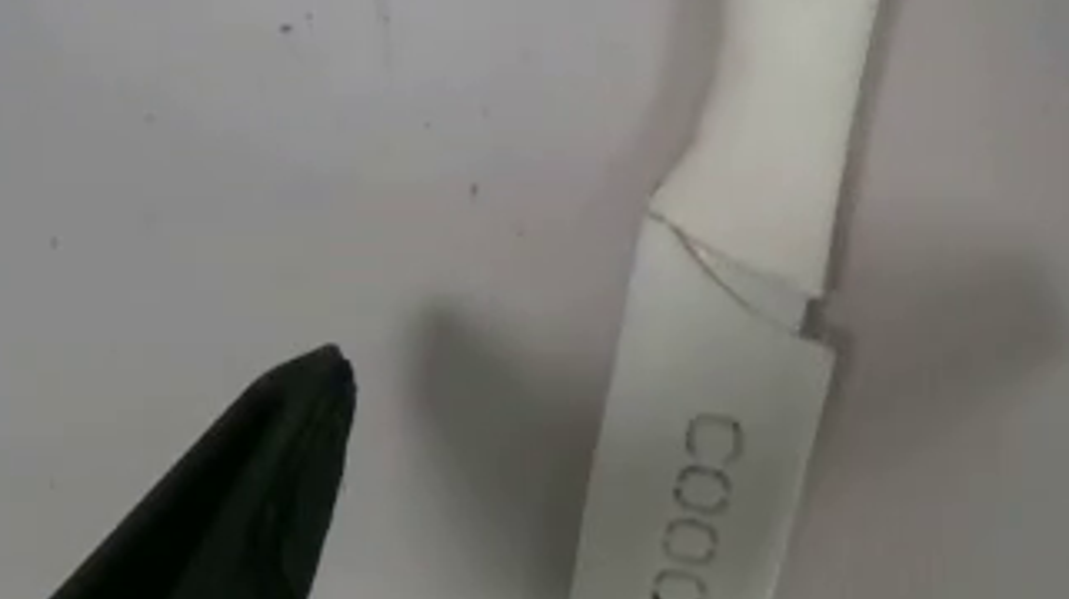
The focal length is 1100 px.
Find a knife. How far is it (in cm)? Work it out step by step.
Location: (720, 357)
Edges: (615, 368), (820, 410)
Size in the image = sqrt((820 - 615)^2 + (410 - 368)^2) = 209 px
True size ≈ 2.6 cm
Depth = focal length * true size / size in the image = 1100 * 2.6 / 209 = 13.7 cm
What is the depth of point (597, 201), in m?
0.14
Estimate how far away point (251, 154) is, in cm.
13.5
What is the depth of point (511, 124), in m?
0.13
